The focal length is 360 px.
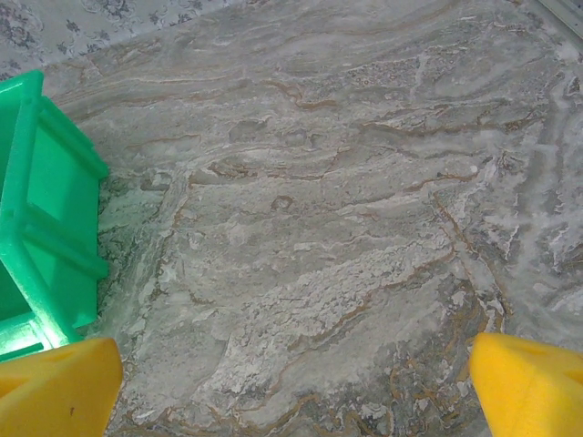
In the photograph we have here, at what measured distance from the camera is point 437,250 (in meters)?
0.201

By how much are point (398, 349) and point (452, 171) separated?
0.116 m

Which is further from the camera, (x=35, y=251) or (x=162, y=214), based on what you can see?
(x=162, y=214)

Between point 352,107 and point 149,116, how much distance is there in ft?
0.583

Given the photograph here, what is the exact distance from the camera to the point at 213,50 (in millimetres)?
343

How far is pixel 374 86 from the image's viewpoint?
0.275 m

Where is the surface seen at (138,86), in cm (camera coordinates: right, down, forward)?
(-14.8, -12.7, 33.9)

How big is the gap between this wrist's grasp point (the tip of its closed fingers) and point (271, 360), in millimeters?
105

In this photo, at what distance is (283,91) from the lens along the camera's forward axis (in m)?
0.294

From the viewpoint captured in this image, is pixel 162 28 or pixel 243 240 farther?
pixel 162 28

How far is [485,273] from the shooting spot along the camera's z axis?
189 mm

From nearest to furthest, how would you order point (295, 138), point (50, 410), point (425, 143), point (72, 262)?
1. point (50, 410)
2. point (72, 262)
3. point (425, 143)
4. point (295, 138)

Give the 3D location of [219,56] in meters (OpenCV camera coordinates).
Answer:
(-0.069, -0.154, 0.336)

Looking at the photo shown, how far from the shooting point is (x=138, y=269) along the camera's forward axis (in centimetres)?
23.6

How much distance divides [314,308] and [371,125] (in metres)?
0.139

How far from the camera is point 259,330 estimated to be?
0.653 ft

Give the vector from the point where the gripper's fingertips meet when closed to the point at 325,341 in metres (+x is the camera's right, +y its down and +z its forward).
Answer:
(0.016, 0.030, 0.096)

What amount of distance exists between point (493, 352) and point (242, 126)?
0.794ft

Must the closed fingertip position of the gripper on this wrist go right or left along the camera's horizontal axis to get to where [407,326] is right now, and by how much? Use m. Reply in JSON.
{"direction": "right", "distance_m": 0.059}

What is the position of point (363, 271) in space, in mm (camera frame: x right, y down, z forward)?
(41, 30, 204)

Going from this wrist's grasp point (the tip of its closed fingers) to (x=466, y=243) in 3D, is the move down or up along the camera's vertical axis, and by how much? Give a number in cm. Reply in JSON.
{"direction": "up", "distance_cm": 2.2}

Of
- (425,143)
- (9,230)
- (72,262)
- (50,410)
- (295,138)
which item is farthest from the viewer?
(295,138)

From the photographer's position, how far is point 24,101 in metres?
0.220

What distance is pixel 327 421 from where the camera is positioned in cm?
17.0

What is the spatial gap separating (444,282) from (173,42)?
1.133 ft

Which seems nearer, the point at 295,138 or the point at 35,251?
the point at 35,251

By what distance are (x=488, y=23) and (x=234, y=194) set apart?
0.247 meters
